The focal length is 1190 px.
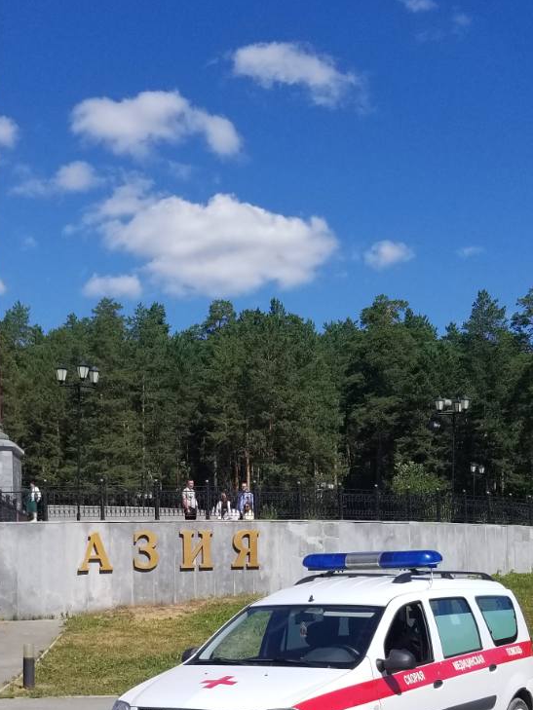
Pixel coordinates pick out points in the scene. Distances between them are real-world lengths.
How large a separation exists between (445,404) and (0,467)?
22.3m

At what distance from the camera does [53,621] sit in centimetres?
2635

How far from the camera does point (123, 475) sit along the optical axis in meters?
76.6

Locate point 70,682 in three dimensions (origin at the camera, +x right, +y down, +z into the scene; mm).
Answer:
(-2851, 4750, 16866)

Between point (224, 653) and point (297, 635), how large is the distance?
60cm

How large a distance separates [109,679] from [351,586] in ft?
27.0

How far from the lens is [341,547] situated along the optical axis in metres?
34.0

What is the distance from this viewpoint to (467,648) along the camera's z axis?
32.9 feet

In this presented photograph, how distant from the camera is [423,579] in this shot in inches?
402

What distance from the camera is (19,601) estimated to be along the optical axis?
27471 mm

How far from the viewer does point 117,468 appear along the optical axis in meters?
76.9

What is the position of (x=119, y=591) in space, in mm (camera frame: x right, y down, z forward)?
(-3629, 5826, 28888)

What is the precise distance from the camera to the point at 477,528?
40998mm

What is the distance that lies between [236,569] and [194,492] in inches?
184

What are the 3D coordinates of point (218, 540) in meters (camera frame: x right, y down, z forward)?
(-1.27, 4.92, 31.40)

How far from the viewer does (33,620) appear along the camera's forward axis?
26.8m
